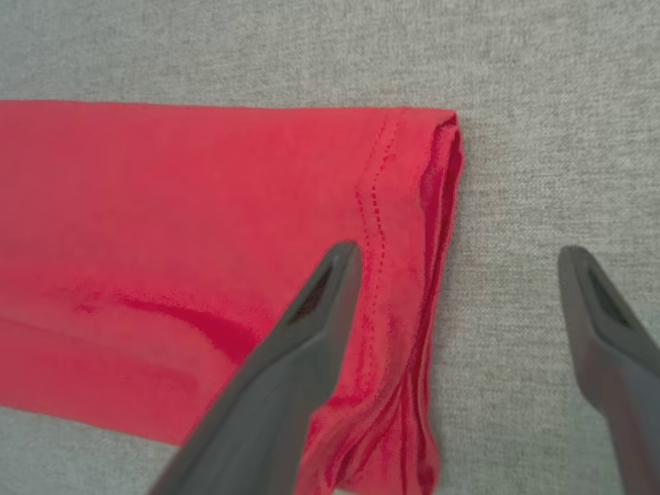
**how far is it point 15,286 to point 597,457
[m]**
0.221 metres.

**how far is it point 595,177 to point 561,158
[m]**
0.010 metres.

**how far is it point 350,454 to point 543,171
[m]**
0.097 metres.

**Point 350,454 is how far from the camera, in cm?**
15.0 centimetres.

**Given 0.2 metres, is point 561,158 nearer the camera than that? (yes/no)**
Yes.

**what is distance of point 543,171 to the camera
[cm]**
12.2 centimetres.

